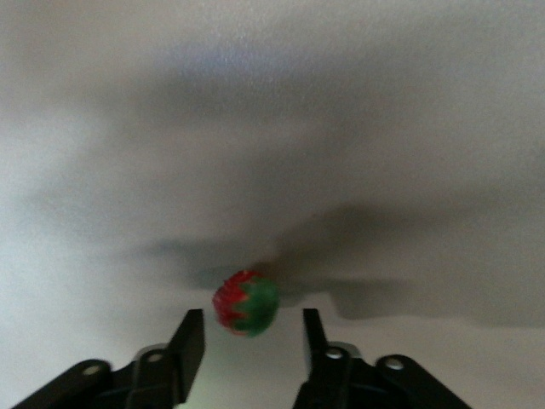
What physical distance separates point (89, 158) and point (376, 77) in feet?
0.491

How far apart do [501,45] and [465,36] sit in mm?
10

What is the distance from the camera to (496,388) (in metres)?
0.153

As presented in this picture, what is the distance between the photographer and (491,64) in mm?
97

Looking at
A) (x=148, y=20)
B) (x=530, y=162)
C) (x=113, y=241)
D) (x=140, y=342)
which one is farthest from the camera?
(x=140, y=342)

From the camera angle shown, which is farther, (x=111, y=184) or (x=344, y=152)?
(x=111, y=184)

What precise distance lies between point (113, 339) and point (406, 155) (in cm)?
26.3

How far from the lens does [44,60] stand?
0.155 metres

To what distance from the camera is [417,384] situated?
0.317 feet

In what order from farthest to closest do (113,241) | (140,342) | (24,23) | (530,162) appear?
(140,342) → (113,241) → (24,23) → (530,162)

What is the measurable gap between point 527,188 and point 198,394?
254 mm

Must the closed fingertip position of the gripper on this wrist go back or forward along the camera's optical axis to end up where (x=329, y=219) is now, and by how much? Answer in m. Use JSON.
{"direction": "back", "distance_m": 0.022}

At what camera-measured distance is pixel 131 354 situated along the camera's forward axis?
26.4cm

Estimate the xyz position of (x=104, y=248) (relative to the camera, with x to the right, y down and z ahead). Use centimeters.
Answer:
(-10.9, 2.7, 21.0)

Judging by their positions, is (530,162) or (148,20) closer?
(530,162)

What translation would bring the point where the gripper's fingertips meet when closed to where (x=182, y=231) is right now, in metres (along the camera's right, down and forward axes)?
(-0.039, -0.046, 0.014)

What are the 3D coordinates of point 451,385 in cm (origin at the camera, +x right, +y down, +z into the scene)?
(8.7, 8.8, 16.0)

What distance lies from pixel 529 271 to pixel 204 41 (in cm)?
15.0

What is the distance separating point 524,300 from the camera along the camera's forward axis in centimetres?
12.8

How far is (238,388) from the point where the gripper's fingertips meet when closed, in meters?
0.098

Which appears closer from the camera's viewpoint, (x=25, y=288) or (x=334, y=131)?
(x=334, y=131)

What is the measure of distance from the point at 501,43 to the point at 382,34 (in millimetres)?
33

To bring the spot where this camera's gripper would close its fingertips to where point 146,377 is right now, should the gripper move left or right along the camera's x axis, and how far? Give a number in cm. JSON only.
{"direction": "left", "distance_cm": 3.0}

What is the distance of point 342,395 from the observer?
8.8 centimetres

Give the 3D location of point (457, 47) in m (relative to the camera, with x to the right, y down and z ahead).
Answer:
(0.055, -0.048, 0.098)

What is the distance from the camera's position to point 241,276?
0.516 ft

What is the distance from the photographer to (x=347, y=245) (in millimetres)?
145
